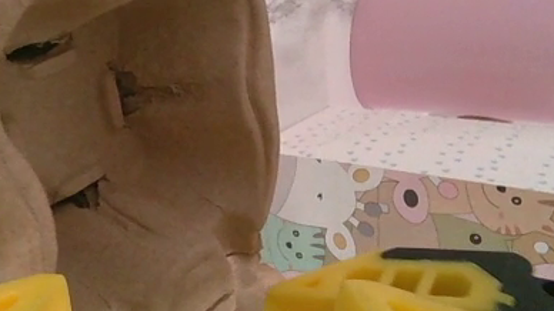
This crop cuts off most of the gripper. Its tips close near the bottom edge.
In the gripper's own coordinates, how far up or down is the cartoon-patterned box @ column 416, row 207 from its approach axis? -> down: 3.4 inches
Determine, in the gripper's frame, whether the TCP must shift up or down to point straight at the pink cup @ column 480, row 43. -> down
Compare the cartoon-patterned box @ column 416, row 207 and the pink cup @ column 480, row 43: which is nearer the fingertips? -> the cartoon-patterned box
